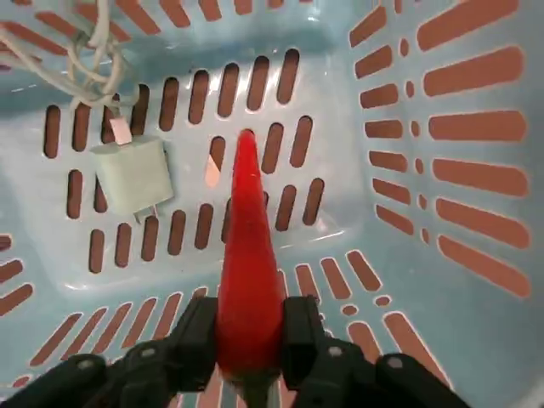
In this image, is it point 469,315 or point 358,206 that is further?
point 358,206

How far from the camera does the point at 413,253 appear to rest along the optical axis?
19.3 cm

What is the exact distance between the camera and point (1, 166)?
0.234 metres

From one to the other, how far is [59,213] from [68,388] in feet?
0.669

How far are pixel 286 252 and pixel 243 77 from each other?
0.447 ft

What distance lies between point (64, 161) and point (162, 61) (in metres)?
0.104

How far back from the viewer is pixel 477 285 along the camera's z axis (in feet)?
0.472

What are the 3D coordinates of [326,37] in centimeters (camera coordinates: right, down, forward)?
(3.6, -11.8, 22.7)

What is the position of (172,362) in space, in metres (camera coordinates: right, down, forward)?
(-0.032, 0.048, 0.101)

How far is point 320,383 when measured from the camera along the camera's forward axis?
85mm

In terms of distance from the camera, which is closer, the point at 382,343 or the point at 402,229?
the point at 382,343

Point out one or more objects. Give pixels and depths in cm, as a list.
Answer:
- charger [134, 177]: 21.7 cm
- toy carrot [248, 255]: 14.1 cm
- blue basket [442, 212]: 16.1 cm

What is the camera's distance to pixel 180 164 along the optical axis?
24.7 centimetres

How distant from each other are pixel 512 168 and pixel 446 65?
0.050m

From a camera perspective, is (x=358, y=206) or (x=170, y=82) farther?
(x=358, y=206)

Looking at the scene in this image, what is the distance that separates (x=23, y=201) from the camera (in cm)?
24.3

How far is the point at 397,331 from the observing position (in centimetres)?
16.5

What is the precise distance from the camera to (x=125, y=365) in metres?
0.095
